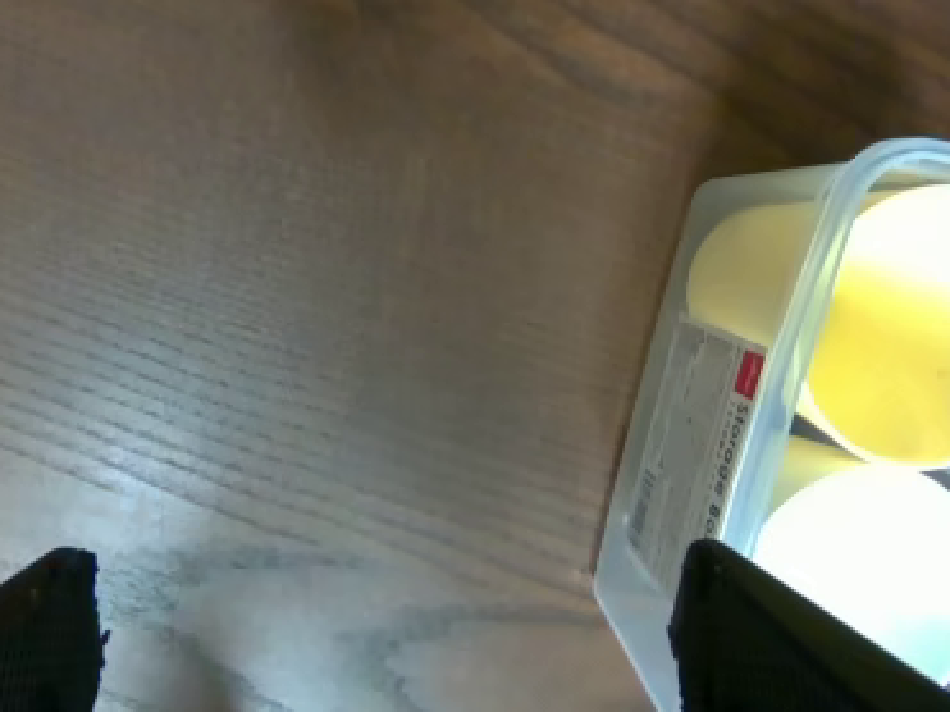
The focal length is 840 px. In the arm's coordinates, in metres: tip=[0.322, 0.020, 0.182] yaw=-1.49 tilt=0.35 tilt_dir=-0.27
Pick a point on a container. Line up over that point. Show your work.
Container: pixel (718, 393)
Going straight down, the gripper lands at: (298, 319)
Offset right in the picture: about 0.116 m
Offset up in the picture: about -0.011 m
Picture right, in the arm's axes = (cos(yaw), sin(yaw)) = (cos(-1.49), sin(-1.49)) = (0.081, -0.997)
Picture up, in the arm's axes = (-sin(yaw), cos(yaw)) = (0.997, 0.081)
Move = offset right * picture right + offset up * picture up = 0.116 * (0.081, -0.997) + (-0.011) * (0.997, 0.081) = (-0.002, -0.117) m
New position = tip + move = (0.322, 0.020) + (-0.002, -0.117) = (0.320, -0.097) m
Distance to move = sqrt((-0.002)^2 + (-0.117)^2) = 0.117 m
Lined up already (within 0.02 m)? 0.117 >= 0.02, so no
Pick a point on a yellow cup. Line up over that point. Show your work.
Yellow cup: pixel (941, 347)
Going straight down, the gripper lands at: (298, 319)
Offset right in the picture: about 0.183 m
Offset up in the picture: about 0.001 m
Picture right, in the arm's axes = (cos(yaw), sin(yaw)) = (cos(-1.49), sin(-1.49)) = (0.081, -0.997)
Picture up, in the arm's axes = (-sin(yaw), cos(yaw)) = (0.997, 0.081)
Move = offset right * picture right + offset up * picture up = 0.183 * (0.081, -0.997) + 0.001 * (0.997, 0.081) = (0.016, -0.182) m
New position = tip + move = (0.322, 0.020) + (0.016, -0.182) = (0.338, -0.162) m
Distance to move = sqrt(0.016^2 + (-0.182)^2) = 0.183 m
Lined up already (within 0.02 m)? 0.183 >= 0.02, so no
